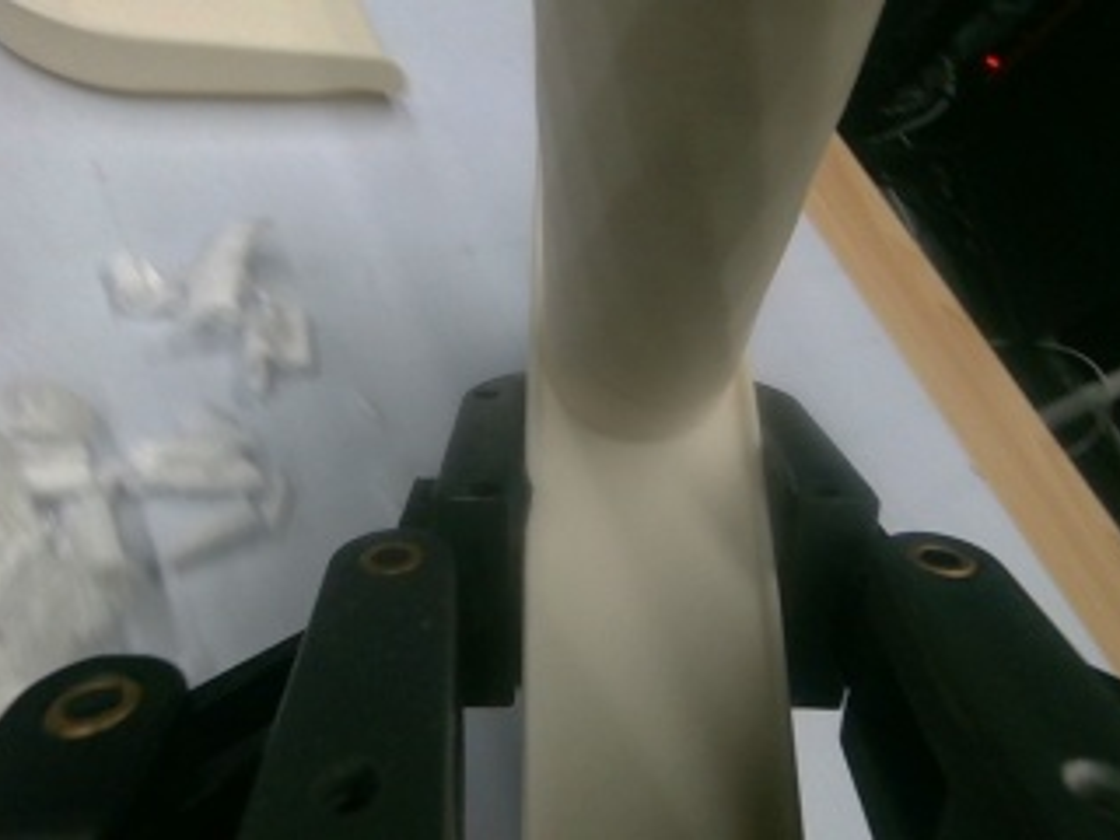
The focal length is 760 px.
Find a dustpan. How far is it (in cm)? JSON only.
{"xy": [190, 43], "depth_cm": 17.6}
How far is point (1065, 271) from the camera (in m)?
1.388
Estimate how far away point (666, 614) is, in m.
0.081
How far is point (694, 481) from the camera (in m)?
0.091
